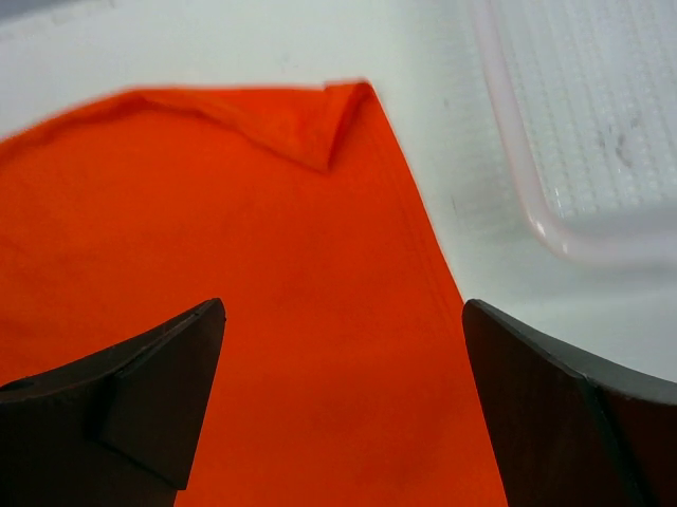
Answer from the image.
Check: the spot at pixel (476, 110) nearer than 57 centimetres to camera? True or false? True.
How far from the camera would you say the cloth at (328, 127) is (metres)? Roughly 0.334 metres from the viewpoint.
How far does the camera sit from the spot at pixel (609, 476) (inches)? Approximately 2.7 inches.
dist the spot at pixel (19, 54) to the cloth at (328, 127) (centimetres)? Around 31.4 centimetres.
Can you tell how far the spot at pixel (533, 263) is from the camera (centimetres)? About 30.7 centimetres.
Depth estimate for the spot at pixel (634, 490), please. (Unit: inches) The camera is 2.6 inches from the spot at pixel (634, 490).
